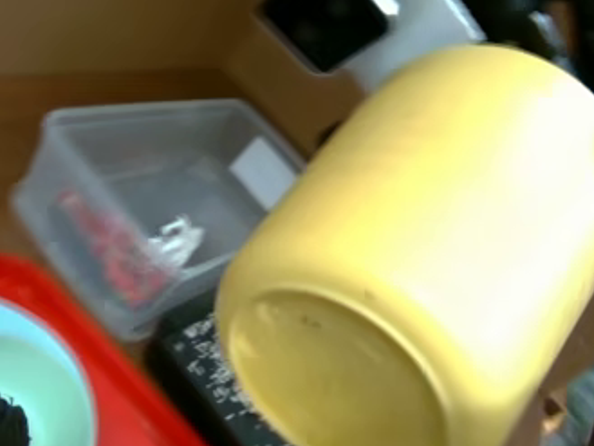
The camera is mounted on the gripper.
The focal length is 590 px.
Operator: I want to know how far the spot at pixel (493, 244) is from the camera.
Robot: 11.1 cm
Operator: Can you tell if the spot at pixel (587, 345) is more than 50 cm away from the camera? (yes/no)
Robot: yes
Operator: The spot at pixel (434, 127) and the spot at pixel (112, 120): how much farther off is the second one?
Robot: 41.9 cm
